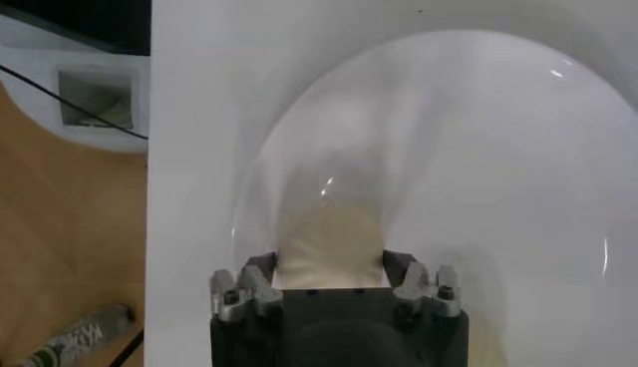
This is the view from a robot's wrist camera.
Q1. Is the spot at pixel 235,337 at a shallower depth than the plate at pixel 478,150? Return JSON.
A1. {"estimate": true}

